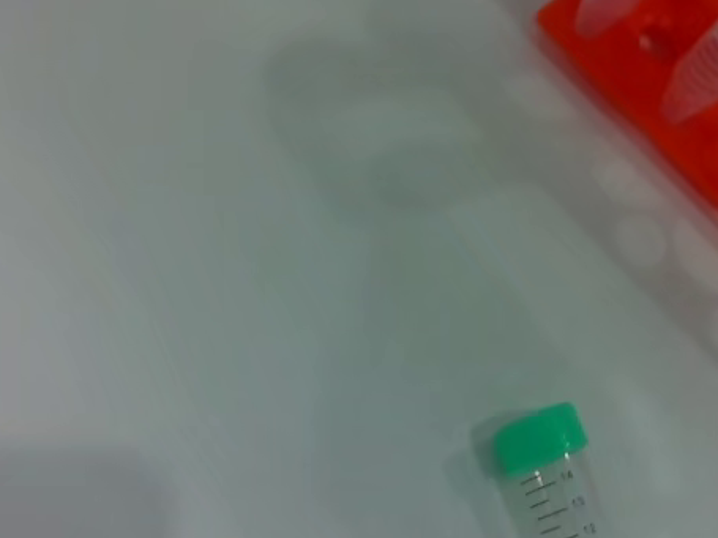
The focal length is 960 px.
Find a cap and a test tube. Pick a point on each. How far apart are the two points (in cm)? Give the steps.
Cap: pixel (540, 437), depth ≈ 22.3 cm
Test tube: pixel (546, 488), depth ≈ 22.5 cm
Gap in the image plane ≈ 1.2 cm
Depth gap = 22.5 - 22.3 = 0.2 cm
Distance = sqrt(gap in the image plane^2 + depth gap^2) = sqrt(1.2^2 + 0.2^2) = 1.2 cm
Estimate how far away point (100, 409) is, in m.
0.204
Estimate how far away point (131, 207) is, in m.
0.224
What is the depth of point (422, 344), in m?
0.236
